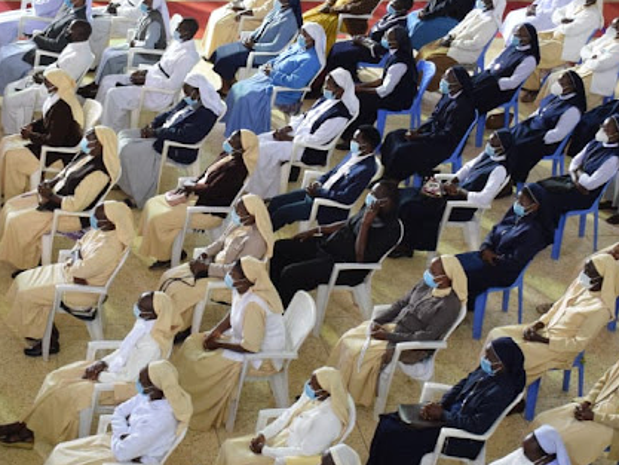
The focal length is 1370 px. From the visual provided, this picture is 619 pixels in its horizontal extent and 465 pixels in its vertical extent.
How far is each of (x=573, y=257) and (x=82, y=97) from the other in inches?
161

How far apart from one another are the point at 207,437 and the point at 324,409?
108 cm

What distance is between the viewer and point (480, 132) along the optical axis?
440 inches

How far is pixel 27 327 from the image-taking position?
25.9 ft

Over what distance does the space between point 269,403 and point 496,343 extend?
1.50 meters

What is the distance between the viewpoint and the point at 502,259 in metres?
8.39

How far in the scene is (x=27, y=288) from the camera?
7864 mm

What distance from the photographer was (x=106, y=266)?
7.80 m

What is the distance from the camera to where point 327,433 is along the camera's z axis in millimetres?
6633

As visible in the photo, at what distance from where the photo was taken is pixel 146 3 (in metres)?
11.1

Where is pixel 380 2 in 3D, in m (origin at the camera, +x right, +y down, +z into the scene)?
(0.67, -2.17, 13.03)

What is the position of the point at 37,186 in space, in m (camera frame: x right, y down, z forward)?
(-1.78, -0.30, 8.85)

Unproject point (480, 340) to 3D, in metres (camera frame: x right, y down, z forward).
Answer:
(1.07, 0.68, 8.62)

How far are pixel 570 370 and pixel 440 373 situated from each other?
791 mm

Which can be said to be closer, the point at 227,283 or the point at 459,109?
the point at 227,283

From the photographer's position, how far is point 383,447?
7.04 meters

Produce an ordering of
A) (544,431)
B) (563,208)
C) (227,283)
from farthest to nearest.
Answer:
(563,208) > (227,283) > (544,431)

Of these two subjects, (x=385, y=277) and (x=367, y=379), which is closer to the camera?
(x=367, y=379)

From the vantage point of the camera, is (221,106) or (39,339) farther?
(221,106)

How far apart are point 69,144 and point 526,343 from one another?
11.8 feet

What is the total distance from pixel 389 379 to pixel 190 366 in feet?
3.70

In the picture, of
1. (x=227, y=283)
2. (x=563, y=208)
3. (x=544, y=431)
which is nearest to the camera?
(x=544, y=431)

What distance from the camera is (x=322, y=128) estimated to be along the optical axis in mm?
9581
